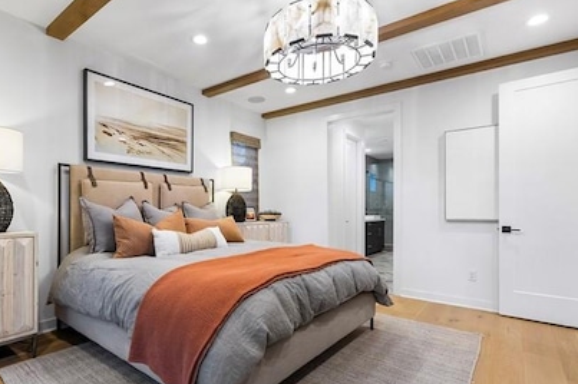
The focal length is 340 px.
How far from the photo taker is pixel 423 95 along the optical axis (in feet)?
14.7

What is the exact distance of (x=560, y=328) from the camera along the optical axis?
3476 mm

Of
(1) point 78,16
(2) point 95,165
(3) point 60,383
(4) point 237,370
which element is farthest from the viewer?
(2) point 95,165

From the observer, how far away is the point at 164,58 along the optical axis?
349 centimetres

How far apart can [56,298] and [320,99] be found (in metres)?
4.12

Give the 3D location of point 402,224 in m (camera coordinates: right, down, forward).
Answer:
(1.33, 0.42, 4.55)

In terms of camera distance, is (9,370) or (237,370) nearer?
(237,370)

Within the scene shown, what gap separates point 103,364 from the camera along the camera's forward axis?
81.2 inches

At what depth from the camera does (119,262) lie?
85.2 inches

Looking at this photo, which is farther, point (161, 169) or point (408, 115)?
point (408, 115)

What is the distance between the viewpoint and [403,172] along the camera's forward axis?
4.55 metres

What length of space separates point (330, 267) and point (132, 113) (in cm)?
259

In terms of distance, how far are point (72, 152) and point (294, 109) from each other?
3331mm

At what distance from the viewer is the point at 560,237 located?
11.9ft

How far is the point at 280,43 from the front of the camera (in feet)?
7.15

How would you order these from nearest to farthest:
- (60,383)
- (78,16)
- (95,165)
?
(60,383)
(78,16)
(95,165)

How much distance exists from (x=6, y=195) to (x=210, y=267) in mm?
1641

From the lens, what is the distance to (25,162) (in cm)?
254

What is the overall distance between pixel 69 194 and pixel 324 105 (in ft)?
11.8

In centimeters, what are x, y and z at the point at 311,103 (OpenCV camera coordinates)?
(26, -127, 518)

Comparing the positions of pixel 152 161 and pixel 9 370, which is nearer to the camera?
pixel 9 370

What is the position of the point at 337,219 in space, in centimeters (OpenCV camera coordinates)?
(67, 45, 543)

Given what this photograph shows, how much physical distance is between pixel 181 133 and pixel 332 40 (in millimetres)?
2476
